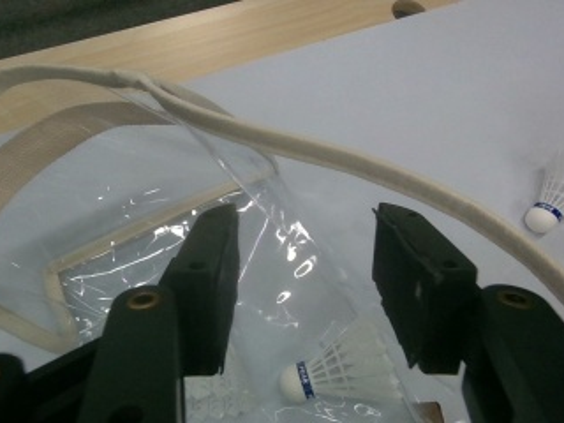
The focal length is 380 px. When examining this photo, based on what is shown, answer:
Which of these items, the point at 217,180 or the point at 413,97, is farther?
the point at 413,97

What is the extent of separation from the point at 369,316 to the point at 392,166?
0.21 metres

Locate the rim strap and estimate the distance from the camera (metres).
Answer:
[337, 159], 0.145 metres

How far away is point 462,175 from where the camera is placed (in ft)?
1.28

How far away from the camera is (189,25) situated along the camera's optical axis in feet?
1.39

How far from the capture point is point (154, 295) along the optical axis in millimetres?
70

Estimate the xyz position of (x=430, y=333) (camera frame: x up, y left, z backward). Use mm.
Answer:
(-24, -29, -75)

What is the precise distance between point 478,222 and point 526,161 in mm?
337

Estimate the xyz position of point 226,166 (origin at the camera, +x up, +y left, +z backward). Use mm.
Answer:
(41, 50, -345)

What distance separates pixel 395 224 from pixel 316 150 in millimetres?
61

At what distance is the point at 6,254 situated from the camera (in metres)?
0.29

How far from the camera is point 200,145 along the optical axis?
34.7 cm

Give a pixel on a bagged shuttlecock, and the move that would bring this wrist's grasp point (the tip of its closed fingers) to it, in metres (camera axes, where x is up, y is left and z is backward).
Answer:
(337, 371), offset (-0.103, -0.032, -0.152)

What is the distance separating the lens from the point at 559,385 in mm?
52

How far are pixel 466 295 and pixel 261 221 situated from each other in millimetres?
267

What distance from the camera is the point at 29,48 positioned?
43.71 inches

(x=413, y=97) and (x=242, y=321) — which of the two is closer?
(x=242, y=321)

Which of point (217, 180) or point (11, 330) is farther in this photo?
point (217, 180)

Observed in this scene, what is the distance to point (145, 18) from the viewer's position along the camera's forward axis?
4.021 feet
